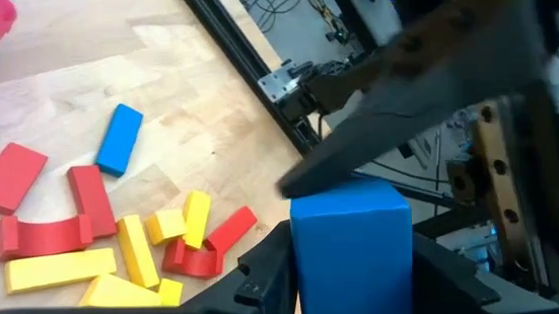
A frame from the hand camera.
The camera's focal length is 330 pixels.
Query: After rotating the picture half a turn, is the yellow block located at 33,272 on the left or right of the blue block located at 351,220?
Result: right
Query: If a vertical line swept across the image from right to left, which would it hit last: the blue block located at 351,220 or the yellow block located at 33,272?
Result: the yellow block
